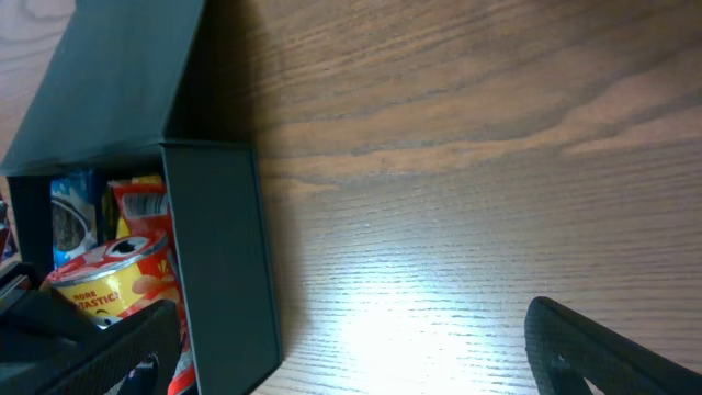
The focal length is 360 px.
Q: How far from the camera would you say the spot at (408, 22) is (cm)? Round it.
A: around 22 centimeters
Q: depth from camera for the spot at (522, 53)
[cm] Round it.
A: around 19 centimeters
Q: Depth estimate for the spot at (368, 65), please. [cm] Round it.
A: around 23 centimeters
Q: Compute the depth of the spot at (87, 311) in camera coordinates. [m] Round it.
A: around 0.21 meters
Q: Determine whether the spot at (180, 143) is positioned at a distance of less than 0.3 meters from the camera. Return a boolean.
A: true
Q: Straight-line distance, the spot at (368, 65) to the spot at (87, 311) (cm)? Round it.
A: around 23 centimeters
